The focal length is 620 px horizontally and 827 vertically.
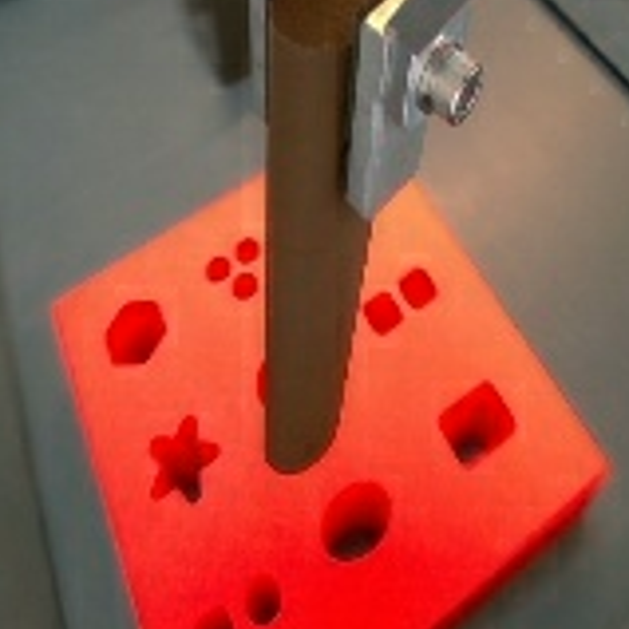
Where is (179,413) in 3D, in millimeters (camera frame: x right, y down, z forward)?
(-74, 40, 342)

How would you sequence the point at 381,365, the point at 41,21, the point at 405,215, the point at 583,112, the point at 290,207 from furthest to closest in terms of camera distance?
the point at 41,21 → the point at 583,112 → the point at 405,215 → the point at 381,365 → the point at 290,207

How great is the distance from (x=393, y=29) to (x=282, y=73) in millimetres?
27

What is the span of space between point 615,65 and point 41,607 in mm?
505

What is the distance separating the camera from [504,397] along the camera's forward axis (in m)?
0.34

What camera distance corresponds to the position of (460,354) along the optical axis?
348 millimetres

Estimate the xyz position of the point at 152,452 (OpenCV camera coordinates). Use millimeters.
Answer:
(-88, 56, 336)

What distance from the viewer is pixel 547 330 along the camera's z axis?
0.41 metres

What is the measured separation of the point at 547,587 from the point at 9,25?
22.89 inches

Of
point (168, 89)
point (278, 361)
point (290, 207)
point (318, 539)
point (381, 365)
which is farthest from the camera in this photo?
point (168, 89)

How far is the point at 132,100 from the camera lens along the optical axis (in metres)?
0.52

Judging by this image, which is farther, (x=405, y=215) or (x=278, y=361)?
(x=405, y=215)

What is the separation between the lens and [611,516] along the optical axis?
35.7 cm

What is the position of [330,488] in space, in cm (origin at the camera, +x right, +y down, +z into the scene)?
(0.8, 6.6, 32.0)

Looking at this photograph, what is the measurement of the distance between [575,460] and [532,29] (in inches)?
12.93

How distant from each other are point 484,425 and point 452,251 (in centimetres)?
7.9

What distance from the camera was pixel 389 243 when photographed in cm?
38.2

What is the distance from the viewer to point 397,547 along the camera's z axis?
1.005ft

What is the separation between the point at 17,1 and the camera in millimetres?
595

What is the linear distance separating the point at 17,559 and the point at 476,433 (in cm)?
26.3

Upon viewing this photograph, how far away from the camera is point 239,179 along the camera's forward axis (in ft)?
1.57

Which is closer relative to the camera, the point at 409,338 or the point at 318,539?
the point at 318,539

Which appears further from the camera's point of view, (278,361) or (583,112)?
(583,112)
